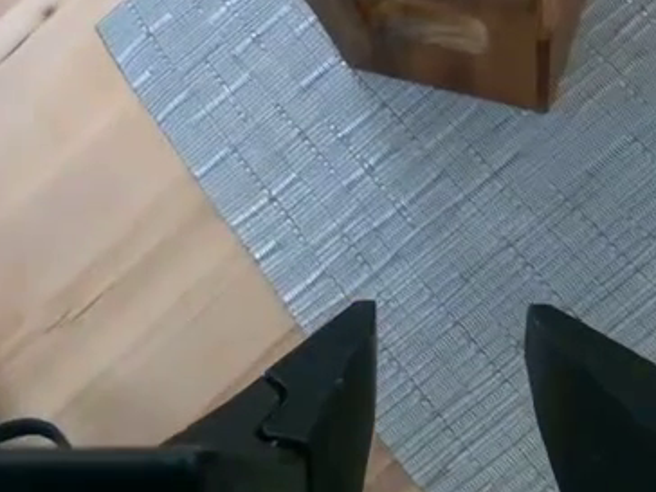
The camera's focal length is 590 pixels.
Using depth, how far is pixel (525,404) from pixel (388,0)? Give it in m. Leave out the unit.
0.132
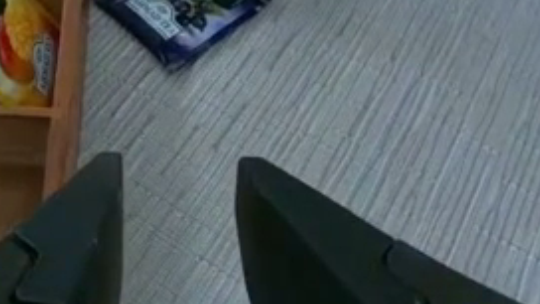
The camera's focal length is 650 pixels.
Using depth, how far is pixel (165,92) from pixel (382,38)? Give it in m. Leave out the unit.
0.122
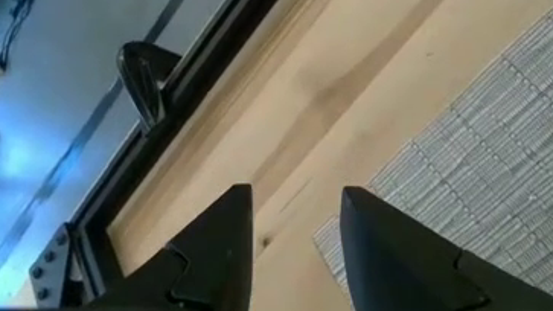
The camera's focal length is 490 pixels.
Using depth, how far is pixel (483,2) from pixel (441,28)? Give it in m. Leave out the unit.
0.023
